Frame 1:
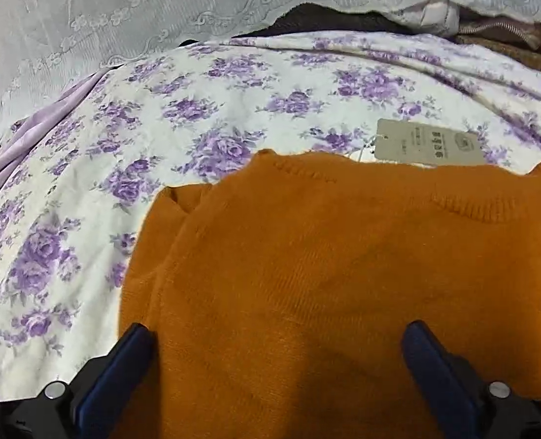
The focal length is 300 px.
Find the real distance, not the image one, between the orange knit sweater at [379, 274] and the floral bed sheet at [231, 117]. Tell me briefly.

It comes to 19.8cm.

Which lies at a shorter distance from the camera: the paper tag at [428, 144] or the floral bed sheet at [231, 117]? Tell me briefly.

Pretty sure it's the paper tag.

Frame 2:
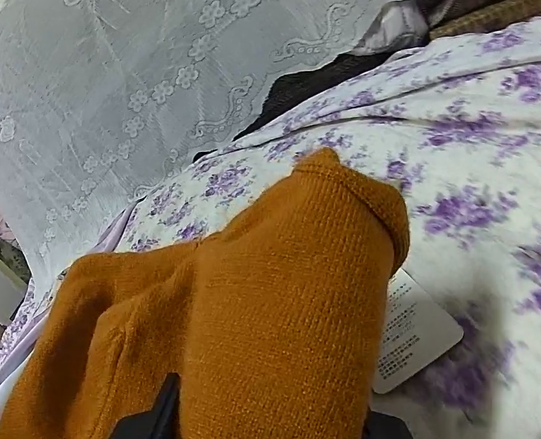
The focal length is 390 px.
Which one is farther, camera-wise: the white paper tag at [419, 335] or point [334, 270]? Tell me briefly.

The more distant is the white paper tag at [419, 335].

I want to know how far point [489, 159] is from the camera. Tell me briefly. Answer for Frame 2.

It's about 22.6cm away.

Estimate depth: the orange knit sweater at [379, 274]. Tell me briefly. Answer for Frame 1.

10.9cm or so.

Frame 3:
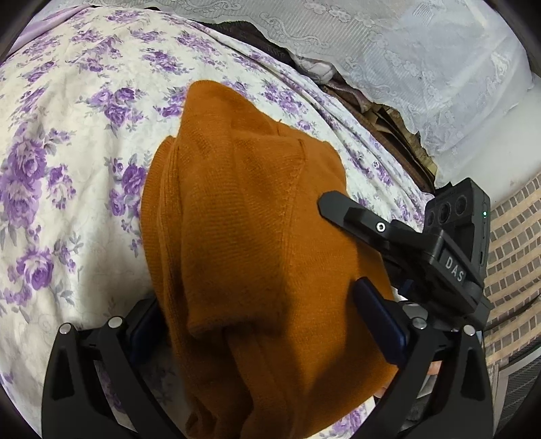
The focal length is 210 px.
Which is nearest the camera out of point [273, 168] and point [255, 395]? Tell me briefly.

Point [255, 395] is the nearer one.

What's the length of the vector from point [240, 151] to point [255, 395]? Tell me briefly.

Approximately 10.6cm.

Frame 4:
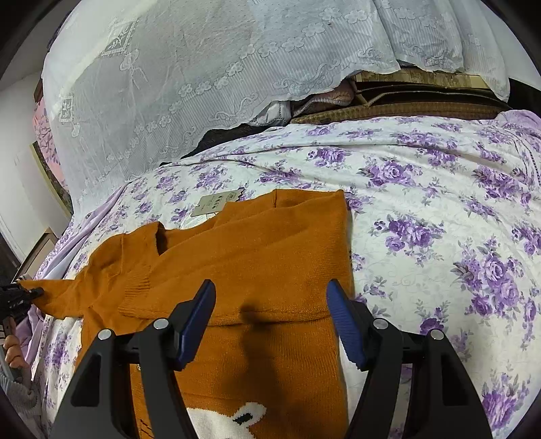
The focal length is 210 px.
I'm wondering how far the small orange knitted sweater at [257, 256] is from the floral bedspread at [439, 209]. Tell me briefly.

About 17.8cm.

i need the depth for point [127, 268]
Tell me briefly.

23.2cm from the camera.

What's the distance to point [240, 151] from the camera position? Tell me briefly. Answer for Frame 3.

Estimated at 8.8cm.

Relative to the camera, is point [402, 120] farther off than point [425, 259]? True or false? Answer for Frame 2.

True.

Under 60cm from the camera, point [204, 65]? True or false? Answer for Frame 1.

True.

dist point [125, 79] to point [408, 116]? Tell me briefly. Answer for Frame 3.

It comes to 63.3cm.

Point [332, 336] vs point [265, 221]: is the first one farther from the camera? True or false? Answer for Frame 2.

False.

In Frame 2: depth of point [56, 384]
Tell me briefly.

Approximately 13.6cm.

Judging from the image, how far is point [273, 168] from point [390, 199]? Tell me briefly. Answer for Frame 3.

Estimated: 31.7cm.

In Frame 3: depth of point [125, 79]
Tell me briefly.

Roughly 11.4cm from the viewpoint.

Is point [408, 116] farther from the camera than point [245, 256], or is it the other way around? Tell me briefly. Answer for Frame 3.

Point [408, 116] is farther.

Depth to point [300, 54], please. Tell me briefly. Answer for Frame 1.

Approximately 33.3cm.

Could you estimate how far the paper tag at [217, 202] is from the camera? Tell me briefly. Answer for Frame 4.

Somewhere near 30.5cm.

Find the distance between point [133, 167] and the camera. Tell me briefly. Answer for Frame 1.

Somewhere near 22.0cm.

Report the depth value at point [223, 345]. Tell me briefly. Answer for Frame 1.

Estimated at 10.0cm.

